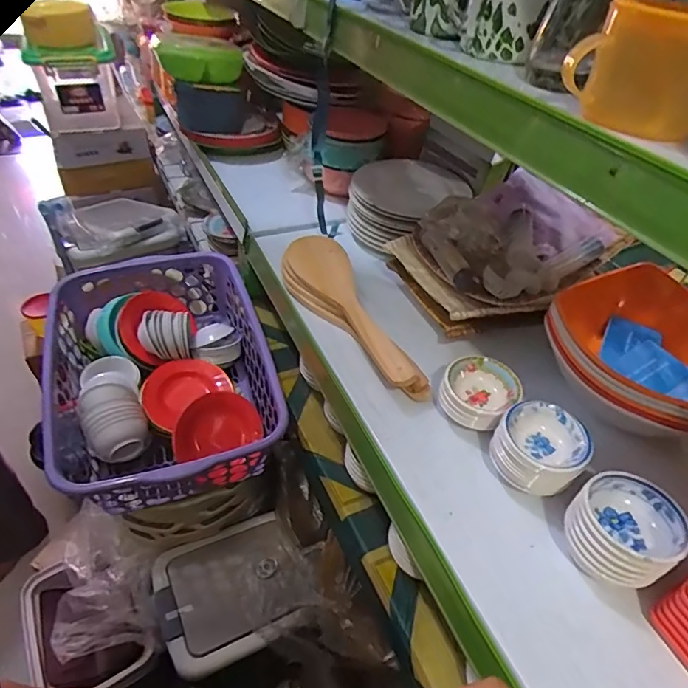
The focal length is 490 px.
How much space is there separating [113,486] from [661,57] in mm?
669

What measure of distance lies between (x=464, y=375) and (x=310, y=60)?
0.67 metres

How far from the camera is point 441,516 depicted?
500mm

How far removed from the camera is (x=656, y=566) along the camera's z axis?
403 millimetres

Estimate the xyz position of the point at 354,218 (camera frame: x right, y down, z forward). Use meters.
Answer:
(0.019, -0.219, 0.849)

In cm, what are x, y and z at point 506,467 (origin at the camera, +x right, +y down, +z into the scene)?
(17.8, 13.6, 53.3)

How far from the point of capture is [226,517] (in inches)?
31.53

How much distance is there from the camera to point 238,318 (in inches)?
35.30

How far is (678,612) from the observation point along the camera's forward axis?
1.343ft

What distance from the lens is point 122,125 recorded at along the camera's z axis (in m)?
1.24

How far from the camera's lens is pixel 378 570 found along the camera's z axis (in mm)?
581

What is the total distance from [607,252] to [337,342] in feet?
1.29

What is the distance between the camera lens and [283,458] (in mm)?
843

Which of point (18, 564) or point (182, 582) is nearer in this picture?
point (182, 582)

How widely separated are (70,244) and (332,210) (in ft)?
1.98

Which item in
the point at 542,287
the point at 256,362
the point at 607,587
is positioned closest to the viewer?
the point at 607,587

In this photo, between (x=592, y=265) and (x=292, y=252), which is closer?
(x=592, y=265)

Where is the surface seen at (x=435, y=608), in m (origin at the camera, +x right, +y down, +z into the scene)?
(0.104, 0.300, 0.551)

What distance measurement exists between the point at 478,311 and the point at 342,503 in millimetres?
306

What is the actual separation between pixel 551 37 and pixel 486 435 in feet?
1.34

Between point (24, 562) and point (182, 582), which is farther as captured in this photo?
point (24, 562)

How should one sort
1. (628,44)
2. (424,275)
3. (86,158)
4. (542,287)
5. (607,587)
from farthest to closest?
(86,158), (424,275), (542,287), (607,587), (628,44)

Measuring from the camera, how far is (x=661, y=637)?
16.92 inches
